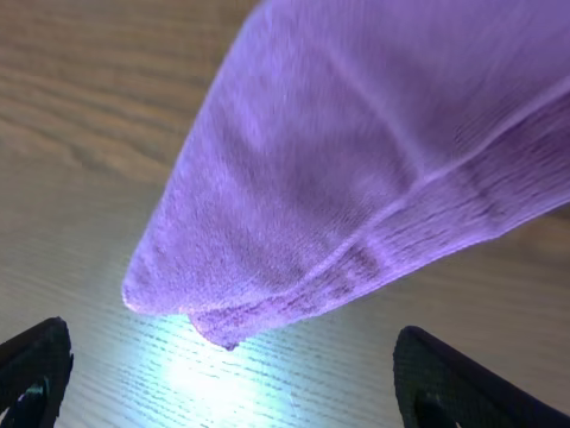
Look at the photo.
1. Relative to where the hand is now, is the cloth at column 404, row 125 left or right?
right
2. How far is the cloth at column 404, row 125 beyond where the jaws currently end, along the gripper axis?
approx. 9.3 cm
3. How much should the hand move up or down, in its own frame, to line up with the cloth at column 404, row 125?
3.7 cm up
